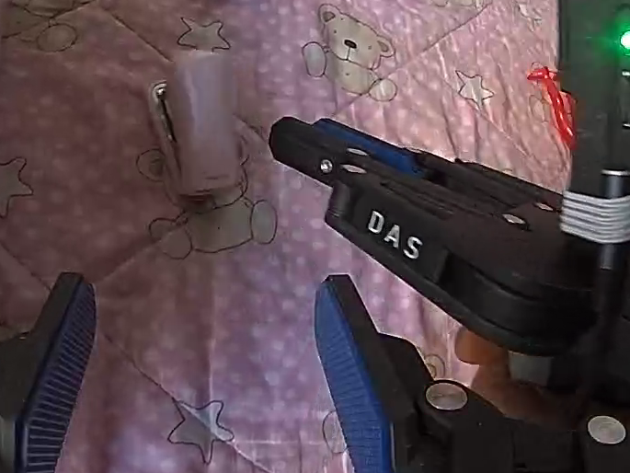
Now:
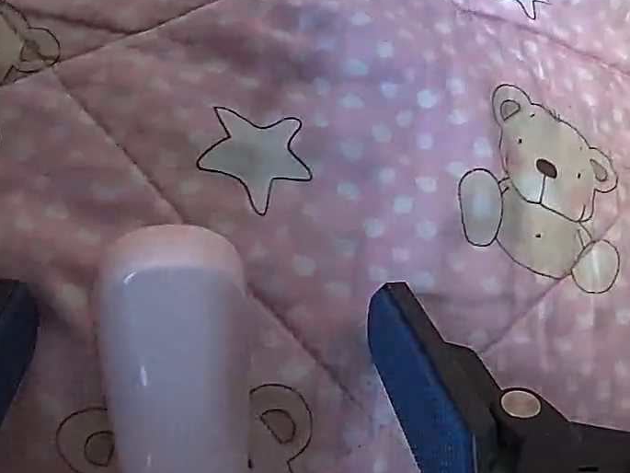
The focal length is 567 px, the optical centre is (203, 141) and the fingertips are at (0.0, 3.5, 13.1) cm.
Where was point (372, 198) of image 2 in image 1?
[260, 56]
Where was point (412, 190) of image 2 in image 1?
[279, 51]
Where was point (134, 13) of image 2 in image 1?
out of view
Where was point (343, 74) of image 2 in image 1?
[240, 0]
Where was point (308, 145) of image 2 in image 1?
[227, 33]
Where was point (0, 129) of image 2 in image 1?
[77, 30]
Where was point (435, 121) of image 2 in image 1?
[288, 21]
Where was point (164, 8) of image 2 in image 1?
out of view
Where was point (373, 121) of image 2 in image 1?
[257, 22]
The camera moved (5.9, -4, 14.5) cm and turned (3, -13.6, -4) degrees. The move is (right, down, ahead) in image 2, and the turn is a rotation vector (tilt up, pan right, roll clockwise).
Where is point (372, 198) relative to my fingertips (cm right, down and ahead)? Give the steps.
Match in image 1: (260, 56)
Lens distortion: small
Corrected for the turn = (260, 56) rotated by (-3, 13.6, 4) degrees = (406, 92)
Disparity in y = 92 - 198 = -106 px
Pixels from centre = 92 - 141 = -49 px
Depth = (focal length × move down - pixels from centre × move ahead) / disparity = (567 × (-4) - (-49) × 14.5) / (-106) = (-2268 - (-710.5)) / (-106) = -1557.5 / (-106) = 14.7 cm
Right of the camera = (x - centre x) × depth / focal length = (372 - 203) × 14.7 / 567 = 4.4 cm
Down from the camera = (y - centre y) × depth / focal length = (198 - 141) × 14.7 / 567 = 1.5 cm
Offset = (right, down, depth) - fingertips = (4.4, 1.5, 14.7) - (0.0, 3.5, 13.1) = (4.4, -2.0, 1.6) cm
Between the fingers? no
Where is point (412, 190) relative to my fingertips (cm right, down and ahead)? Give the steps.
Match in image 1: (279, 51)
Lens distortion: small
Corrected for the turn = (279, 51) rotated by (-3, 13.6, 4) degrees = (428, 87)
Disparity in y = 87 - 190 = -103 px
Pixels from centre = 87 - 141 = -54 px
Depth = (focal length × move down - pixels from centre × move ahead) / disparity = (567 × (-4) - (-54) × 14.5) / (-103) = (-2268 - (-783)) / (-103) = -1485 / (-103) = 14.4 cm
Right of the camera ≈ 5.6 cm
Down from the camera ≈ 1.3 cm
Offset = (right, down, depth) - fingertips = (5.6, 1.3, 14.4) - (0.0, 3.5, 13.1) = (5.6, -2.2, 1.3) cm
Between the fingers? no
